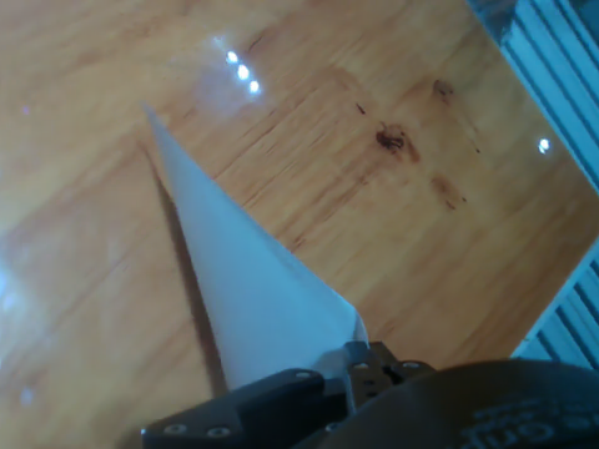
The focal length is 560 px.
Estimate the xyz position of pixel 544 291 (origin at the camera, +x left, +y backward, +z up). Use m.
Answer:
(-0.288, -0.683, -0.079)

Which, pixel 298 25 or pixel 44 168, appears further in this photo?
pixel 298 25

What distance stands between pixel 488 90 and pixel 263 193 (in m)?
0.339

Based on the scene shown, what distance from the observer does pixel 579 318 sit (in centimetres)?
70.2

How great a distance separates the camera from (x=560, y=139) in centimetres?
74.8

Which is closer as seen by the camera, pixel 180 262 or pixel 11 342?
pixel 11 342

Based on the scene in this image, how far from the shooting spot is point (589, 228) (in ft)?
2.425

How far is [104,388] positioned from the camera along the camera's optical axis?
17.37 inches

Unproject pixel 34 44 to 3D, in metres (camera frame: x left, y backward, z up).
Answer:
(0.224, -0.468, 0.152)

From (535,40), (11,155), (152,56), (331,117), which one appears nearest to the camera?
(11,155)

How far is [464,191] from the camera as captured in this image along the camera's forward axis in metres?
0.654

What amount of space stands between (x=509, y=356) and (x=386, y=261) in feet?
0.617

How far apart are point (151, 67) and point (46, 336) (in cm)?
25.2

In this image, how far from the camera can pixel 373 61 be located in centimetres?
63.1

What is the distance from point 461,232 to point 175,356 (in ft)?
1.138

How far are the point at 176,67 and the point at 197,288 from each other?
8.14 inches

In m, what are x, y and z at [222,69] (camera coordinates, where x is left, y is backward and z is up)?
(0.074, -0.544, 0.150)

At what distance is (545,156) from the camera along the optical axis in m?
0.728

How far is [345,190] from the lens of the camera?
581 mm

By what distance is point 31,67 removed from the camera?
463 mm

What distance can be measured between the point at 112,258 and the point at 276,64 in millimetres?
257

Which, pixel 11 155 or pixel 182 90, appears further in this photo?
pixel 182 90

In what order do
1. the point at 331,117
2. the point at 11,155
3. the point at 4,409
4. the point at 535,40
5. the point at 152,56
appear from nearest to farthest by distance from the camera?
the point at 4,409, the point at 11,155, the point at 152,56, the point at 331,117, the point at 535,40
